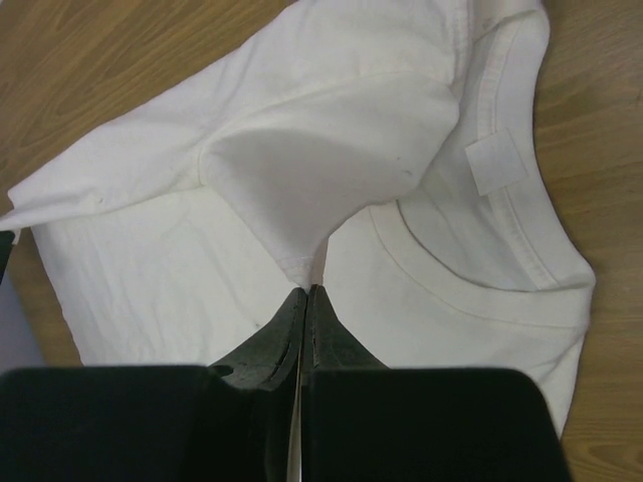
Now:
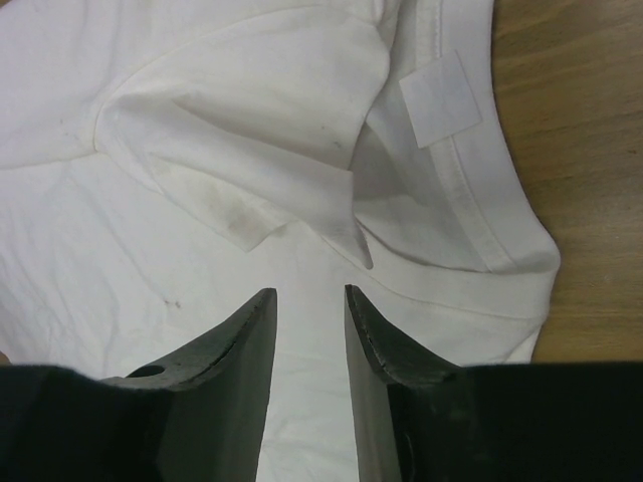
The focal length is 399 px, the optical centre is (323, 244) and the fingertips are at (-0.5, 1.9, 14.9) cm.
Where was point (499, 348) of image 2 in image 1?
[550, 354]
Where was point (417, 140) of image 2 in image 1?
[478, 189]
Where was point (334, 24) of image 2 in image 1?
[418, 86]
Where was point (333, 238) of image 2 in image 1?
[408, 267]
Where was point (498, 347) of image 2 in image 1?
[549, 353]
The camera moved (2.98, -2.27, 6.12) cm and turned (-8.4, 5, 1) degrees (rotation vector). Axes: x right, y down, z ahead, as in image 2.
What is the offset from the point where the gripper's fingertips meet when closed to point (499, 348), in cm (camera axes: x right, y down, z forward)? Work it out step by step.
Match in image 1: (550, 354)
Lens distortion: small
Without the rotation = (550, 354) rotated by (8.4, -5, -1) degrees = (502, 286)
Disparity in y = 286 - 348 = -62 px
Pixels from centre = 286 - 244 = 42 px
Depth = (focal length · move down - pixels from centre · move ahead) / disparity = (399 · (-2.27) - 42 · 6.12) / (-62) = (-905.73 - 257.04) / (-62) = -1162.77 / (-62) = 18.8 cm
Right of the camera = (x - centre x) · depth / focal length = (499 - 323) · 18.8 / 399 = 8.3 cm
Down from the camera = (y - centre y) · depth / focal length = (348 - 244) · 18.8 / 399 = 4.9 cm
From the fingertips = (right, down, depth) - fingertips = (8.3, 4.9, 18.8) - (-0.5, 1.9, 14.9) = (8.8, 3.0, 3.9) cm
Would the fingertips close on that exact spot? no
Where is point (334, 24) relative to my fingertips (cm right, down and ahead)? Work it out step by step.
Match in image 1: (418, 86)
Lens distortion: small
Without the rotation = (418, 86) rotated by (8.4, -5, -1) degrees = (384, 16)
Disparity in x = 384 - 334 = 50 px
Pixels from centre = 384 - 323 = 61 px
Depth = (focal length · move right - pixels from centre · move ahead) / disparity = (399 · 2.98 - 61 · 6.12) / 50 = (1189.02 - 373.32) / 50 = 815.7 / 50 = 16.3 cm
Right of the camera = (x - centre x) · depth / focal length = (334 - 323) · 16.3 / 399 = 0.4 cm
Down from the camera = (y - centre y) · depth / focal length = (24 - 244) · 16.3 / 399 = -9.0 cm
From the fingertips = (right, down, depth) - fingertips = (0.4, -9.0, 16.3) - (-0.5, 1.9, 14.9) = (0.9, -10.9, 1.4) cm
Would the fingertips close on that exact spot? no
